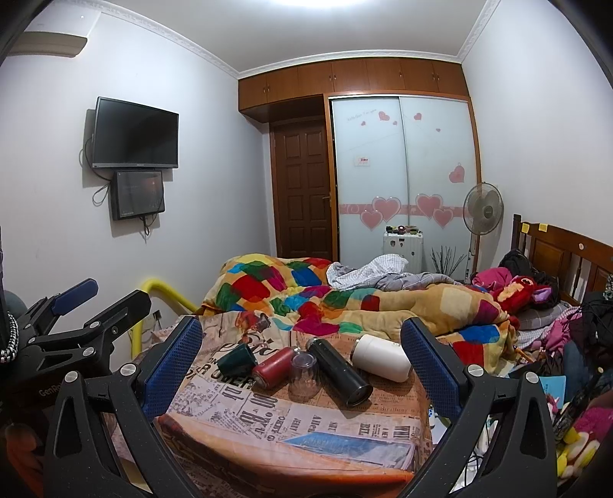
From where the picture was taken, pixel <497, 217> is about 139 cm away.
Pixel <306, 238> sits 315 cm from the camera.
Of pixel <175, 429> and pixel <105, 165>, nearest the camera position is pixel <175, 429>.
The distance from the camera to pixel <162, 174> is 145 cm.
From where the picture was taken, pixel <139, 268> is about 130 cm away.
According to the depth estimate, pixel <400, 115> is 189 cm from the camera.
